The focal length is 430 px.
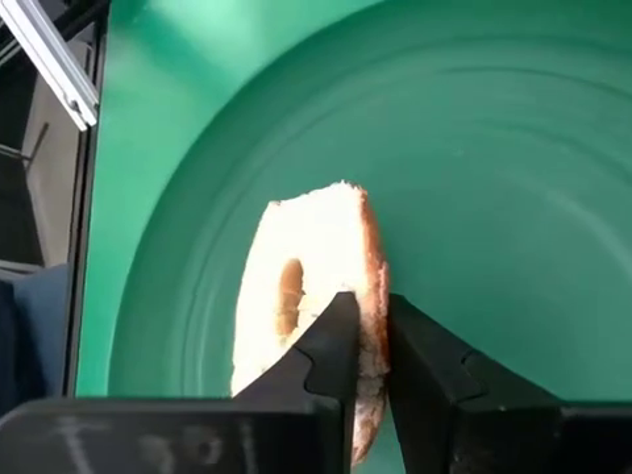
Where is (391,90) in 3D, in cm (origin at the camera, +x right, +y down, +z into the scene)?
(2.9, -5.6, 16.2)

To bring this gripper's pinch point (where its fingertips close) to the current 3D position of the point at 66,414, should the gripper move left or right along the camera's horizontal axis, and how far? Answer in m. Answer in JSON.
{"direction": "left", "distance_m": 0.035}

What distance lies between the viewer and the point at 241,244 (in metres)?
0.193

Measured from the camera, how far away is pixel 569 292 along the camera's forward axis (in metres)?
0.125

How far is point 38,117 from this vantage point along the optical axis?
249.4 centimetres

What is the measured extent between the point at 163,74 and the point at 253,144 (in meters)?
0.159

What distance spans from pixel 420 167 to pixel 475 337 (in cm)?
6.3

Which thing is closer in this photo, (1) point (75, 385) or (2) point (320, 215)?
(2) point (320, 215)

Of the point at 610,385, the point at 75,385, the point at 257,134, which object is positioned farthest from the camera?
the point at 75,385

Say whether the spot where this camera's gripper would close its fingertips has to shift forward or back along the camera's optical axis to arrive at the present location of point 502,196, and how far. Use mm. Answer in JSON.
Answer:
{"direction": "forward", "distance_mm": 32}

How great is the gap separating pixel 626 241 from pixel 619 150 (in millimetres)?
26

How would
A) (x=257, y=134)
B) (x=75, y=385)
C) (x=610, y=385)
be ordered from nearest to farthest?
1. (x=610, y=385)
2. (x=257, y=134)
3. (x=75, y=385)

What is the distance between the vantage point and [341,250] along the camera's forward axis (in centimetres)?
11.5

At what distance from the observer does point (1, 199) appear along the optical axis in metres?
2.141

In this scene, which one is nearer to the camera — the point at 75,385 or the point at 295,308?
the point at 295,308

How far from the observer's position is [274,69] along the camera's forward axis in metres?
0.177

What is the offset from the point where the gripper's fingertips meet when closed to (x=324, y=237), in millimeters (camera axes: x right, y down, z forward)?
(-11, -19, 13)

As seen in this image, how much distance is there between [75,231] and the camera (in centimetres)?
32.3

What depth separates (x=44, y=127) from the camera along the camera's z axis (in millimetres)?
2432

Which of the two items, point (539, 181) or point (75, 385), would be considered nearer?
point (539, 181)

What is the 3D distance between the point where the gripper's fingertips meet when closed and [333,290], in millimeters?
12

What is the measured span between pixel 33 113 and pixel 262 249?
2992mm

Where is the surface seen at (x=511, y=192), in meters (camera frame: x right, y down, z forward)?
(0.064, -0.014, 0.139)

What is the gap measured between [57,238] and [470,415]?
7.728 ft

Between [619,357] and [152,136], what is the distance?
284 mm

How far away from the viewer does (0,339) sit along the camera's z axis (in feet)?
2.177

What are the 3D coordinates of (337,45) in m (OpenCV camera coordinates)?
(0.009, -0.074, 0.166)
